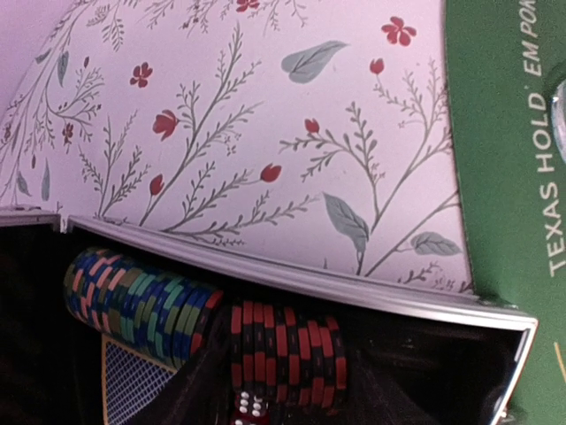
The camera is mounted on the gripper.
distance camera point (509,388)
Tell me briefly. Approximately 0.075 m.
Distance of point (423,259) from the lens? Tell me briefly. It's 0.116 m away.
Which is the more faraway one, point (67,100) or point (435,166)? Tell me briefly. The more distant is point (67,100).
